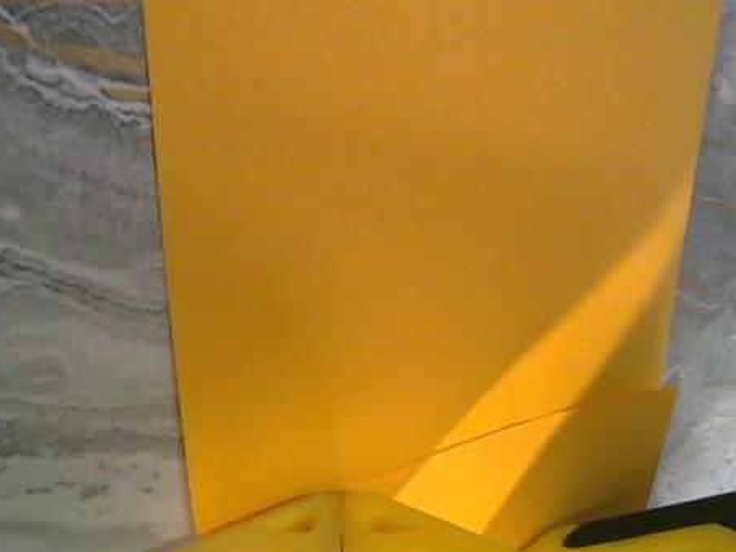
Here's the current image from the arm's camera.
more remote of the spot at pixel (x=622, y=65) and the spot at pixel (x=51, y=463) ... The spot at pixel (x=622, y=65).
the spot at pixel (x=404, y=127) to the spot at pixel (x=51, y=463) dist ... 0.059 m.
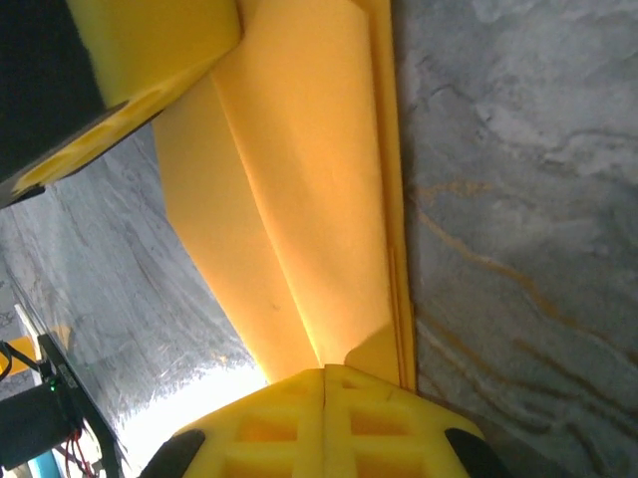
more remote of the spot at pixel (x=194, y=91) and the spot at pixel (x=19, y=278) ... The spot at pixel (x=19, y=278).
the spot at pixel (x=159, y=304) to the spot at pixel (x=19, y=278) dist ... 0.462 m.
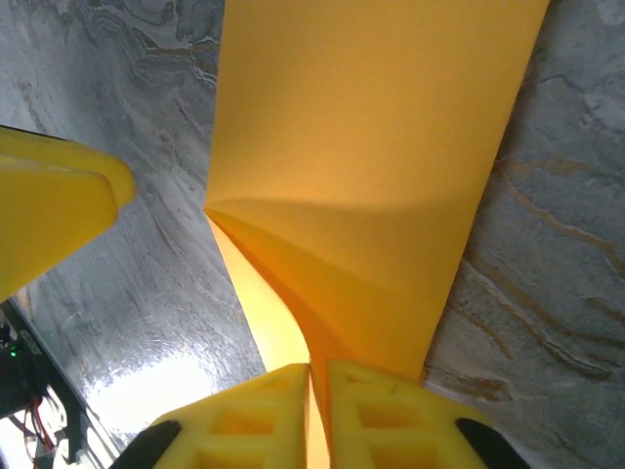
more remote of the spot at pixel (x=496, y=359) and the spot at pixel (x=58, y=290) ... The spot at pixel (x=58, y=290).
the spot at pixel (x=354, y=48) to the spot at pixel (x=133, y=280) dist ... 0.168 m.
